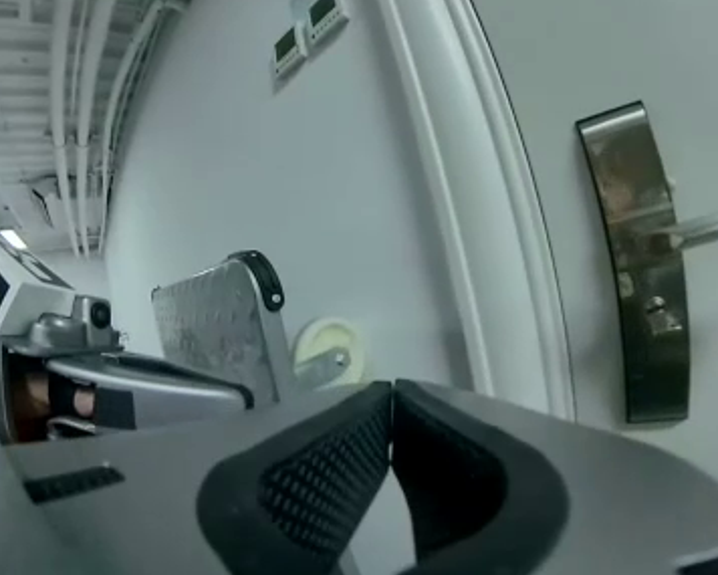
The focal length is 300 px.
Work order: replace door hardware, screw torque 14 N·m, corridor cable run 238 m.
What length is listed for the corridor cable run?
238 m
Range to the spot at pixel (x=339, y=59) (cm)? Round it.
Around 41 centimeters.
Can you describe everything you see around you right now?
I'm facing a pale wall beside a white door frame, with a door on the right that has a metal plate and a handle. On the left are a grey metal device with a small camera-like part, a flat metal panel and a pale wheel-like disc, with pipes running along the ceiling above. My dark, textured gripper fingers are at the bottom, and two small units with screens are mounted high on the wall.
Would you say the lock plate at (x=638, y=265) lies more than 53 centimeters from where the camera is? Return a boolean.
False
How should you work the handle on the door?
Grip it gently and turn it slowly, without forcing it.
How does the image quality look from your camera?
Slightly soft, with wide-angle distortion
